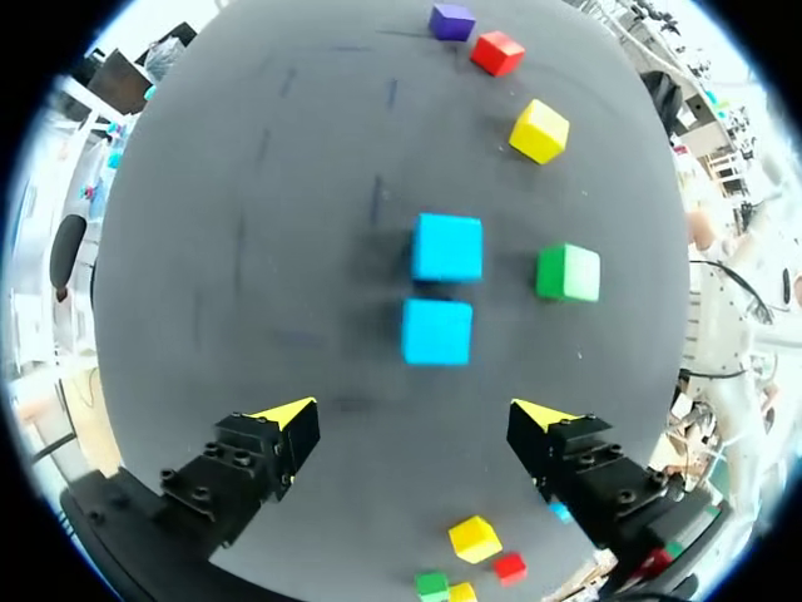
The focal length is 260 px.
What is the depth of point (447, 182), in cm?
15.0
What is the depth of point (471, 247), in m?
0.12
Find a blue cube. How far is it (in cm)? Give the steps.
Pixel: (435, 332)
Opposite edges: (402, 331), (470, 333)
Apparent size = √((470 - 402)² + (333 - 331)²) = 68 px
Real size ≈ 3.3 cm
Depth = focal length · real size / apparent size = 260 · 3.3 / 68 = 12.6 cm
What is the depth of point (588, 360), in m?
0.17
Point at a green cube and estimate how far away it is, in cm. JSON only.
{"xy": [569, 270], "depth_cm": 13.0}
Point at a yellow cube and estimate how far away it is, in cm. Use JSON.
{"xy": [539, 137], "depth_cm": 13.1}
